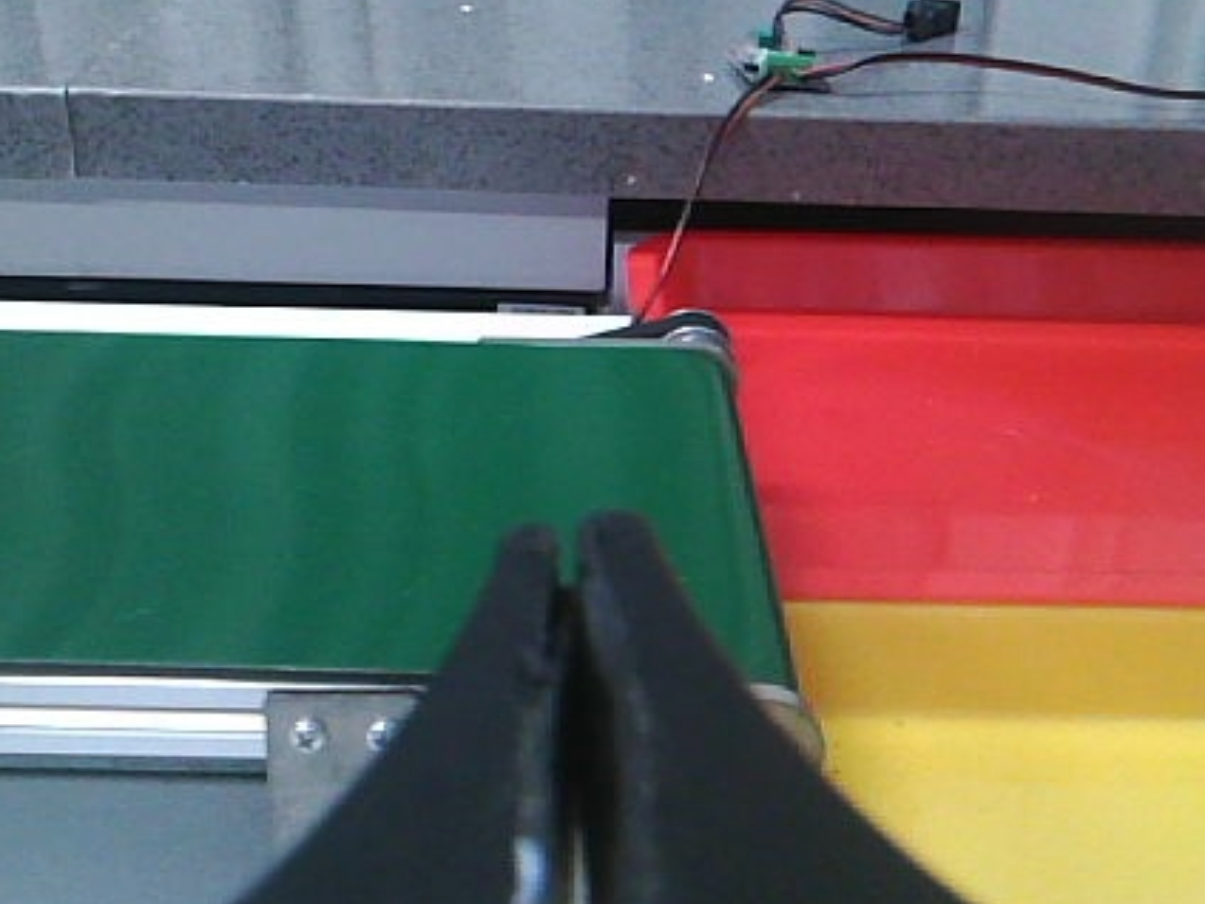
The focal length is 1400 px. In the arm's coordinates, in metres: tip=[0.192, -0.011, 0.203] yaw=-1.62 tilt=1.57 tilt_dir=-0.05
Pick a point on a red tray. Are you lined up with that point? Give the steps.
Red tray: pixel (996, 422)
Going straight down, the gripper lands: below the picture
Error right in the picture ≈ 0.157 m
Error up in the picture ≈ 0.368 m
Picture right, in the arm's axes = (cos(yaw), sin(yaw)) = (cos(-1.62), sin(-1.62)) = (-0.049, -0.999)
Picture up, in the arm's axes = (-sin(yaw), cos(yaw)) = (0.999, -0.049)
Move = error right * picture right + error up * picture up = 0.157 * (-0.049, -0.999) + 0.368 * (0.999, -0.049) = (0.360, -0.175) m
Target = tip + move = (0.192, -0.011) + (0.360, -0.175) = (0.552, -0.186) m
Length of the move = sqrt(0.360^2 + (-0.175)^2) = 0.400 m
Lined up (within 0.02 m)? 0.400 >= 0.02, so no
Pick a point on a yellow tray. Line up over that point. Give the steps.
Yellow tray: pixel (1152, 786)
Going straight down, the gripper lands: below the picture
Error right in the picture ≈ 0.145 m
Error up in the picture ≈ 0.187 m
Picture right, in the arm's axes = (cos(yaw), sin(yaw)) = (cos(-1.62), sin(-1.62)) = (-0.049, -0.999)
Picture up, in the arm's axes = (-sin(yaw), cos(yaw)) = (0.999, -0.049)
Move = error right * picture right + error up * picture up = 0.145 * (-0.049, -0.999) + 0.187 * (0.999, -0.049) = (0.180, -0.154) m
Target = tip + move = (0.192, -0.011) + (0.180, -0.154) = (0.372, -0.165) m
Length of the move = sqrt(0.180^2 + (-0.154)^2) = 0.237 m
Lined up before the move (within 0.02 m)? 0.237 >= 0.02, so no
